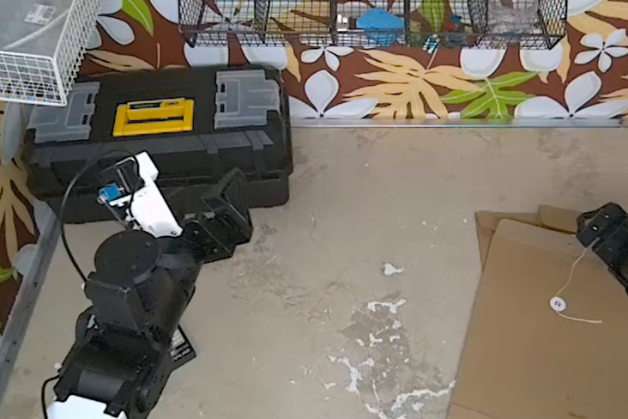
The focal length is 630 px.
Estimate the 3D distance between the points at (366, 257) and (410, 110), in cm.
35.2
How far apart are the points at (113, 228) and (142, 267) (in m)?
0.58
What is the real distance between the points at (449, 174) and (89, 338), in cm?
73.2
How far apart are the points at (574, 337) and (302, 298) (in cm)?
42.0
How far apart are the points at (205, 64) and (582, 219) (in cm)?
71.7
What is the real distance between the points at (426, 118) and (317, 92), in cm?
22.8
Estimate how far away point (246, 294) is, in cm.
99.2
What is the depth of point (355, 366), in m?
0.93
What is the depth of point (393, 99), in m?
1.23
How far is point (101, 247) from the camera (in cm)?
55.3
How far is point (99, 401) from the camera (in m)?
0.53
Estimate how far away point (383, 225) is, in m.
1.08
